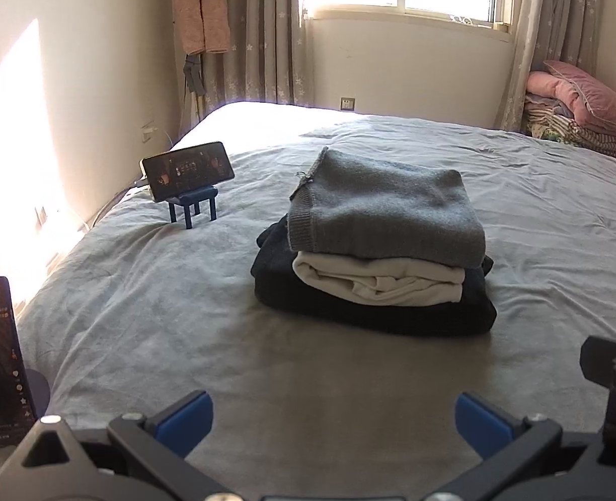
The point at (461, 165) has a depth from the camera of 86.9 centimeters.
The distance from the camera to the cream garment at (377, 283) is 36.5 centimeters.
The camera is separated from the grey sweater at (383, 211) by 36.0 centimeters.
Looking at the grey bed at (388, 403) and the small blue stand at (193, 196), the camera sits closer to the grey bed.
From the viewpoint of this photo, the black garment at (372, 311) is 37.8 centimeters away.
